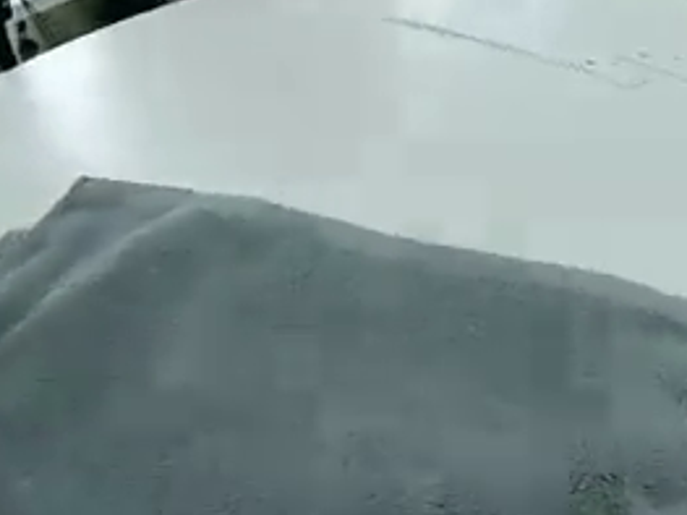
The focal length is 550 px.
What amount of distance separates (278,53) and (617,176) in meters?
0.350

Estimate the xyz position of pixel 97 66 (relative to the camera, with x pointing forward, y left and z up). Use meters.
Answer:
(0.587, 0.295, 0.232)

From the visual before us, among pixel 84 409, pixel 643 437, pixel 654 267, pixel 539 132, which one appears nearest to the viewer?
pixel 643 437

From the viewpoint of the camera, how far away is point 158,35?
660 mm

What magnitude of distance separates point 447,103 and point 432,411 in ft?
0.952

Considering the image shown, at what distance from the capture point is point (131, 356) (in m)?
0.192

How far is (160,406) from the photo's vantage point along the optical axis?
176 mm

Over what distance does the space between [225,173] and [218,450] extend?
20.2 centimetres

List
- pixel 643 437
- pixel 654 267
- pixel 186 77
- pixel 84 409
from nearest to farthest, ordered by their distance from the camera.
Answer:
pixel 643 437, pixel 84 409, pixel 654 267, pixel 186 77

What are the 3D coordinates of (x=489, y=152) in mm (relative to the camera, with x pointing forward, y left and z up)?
(321, -87, 64)

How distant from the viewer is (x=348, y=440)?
136 mm

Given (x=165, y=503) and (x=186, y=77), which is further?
(x=186, y=77)

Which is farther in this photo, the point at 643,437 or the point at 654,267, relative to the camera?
the point at 654,267

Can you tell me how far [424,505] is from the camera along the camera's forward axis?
0.120 m

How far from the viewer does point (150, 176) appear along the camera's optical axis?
0.339m

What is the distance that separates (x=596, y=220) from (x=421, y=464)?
0.186m

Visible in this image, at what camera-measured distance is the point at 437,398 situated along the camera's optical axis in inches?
5.69

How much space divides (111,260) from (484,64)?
35.6 cm

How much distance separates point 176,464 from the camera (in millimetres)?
158

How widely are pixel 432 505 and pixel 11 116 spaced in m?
0.582

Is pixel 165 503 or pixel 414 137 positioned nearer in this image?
pixel 165 503

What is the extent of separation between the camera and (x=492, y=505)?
118 millimetres

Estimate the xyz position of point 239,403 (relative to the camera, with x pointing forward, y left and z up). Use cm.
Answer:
(17.6, 3.5, -4.8)
